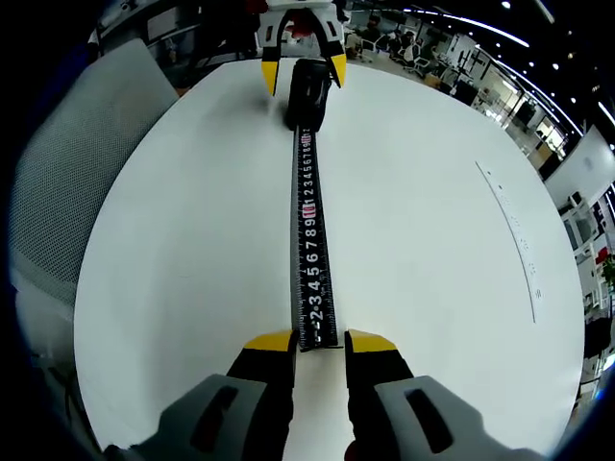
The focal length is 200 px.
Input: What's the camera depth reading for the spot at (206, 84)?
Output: Approximately 0.312 m
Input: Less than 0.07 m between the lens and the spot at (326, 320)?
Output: No
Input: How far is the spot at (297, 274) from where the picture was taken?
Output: Approximately 0.137 m
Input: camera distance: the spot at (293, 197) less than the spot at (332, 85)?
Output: Yes
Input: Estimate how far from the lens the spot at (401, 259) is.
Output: Approximately 0.163 m
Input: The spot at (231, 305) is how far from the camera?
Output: Approximately 0.130 m
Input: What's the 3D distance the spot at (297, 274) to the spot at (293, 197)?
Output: Approximately 0.071 m
